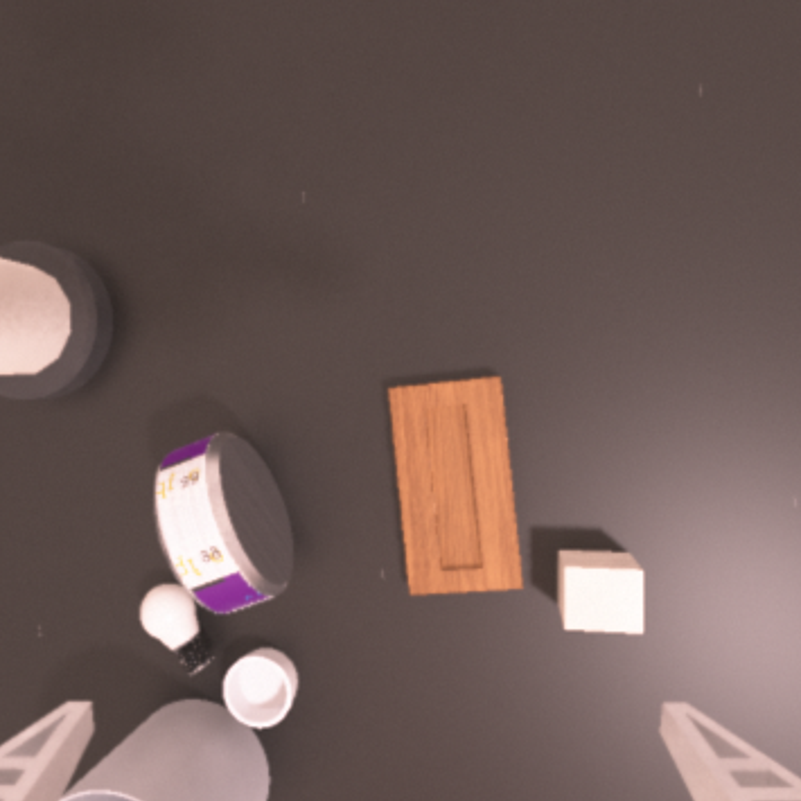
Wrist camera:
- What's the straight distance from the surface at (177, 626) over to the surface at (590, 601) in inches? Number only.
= 8.4
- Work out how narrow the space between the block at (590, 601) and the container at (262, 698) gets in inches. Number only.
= 5.7
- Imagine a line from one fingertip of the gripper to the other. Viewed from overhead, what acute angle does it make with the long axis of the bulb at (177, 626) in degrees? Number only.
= 56
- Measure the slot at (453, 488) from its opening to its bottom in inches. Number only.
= 0.2
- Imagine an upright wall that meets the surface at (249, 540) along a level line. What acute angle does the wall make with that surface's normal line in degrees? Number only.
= 89
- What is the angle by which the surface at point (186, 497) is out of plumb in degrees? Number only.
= 65
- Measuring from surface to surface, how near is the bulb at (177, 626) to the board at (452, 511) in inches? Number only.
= 4.5
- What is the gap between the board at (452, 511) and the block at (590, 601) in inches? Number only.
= 0.7
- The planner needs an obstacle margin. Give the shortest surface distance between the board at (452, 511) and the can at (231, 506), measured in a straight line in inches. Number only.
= 2.3
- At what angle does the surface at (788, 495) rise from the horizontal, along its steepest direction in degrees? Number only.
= 0
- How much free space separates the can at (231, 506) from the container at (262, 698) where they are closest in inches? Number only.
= 1.4
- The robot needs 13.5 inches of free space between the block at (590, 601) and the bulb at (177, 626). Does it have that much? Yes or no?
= No
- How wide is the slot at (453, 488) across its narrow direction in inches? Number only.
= 0.8
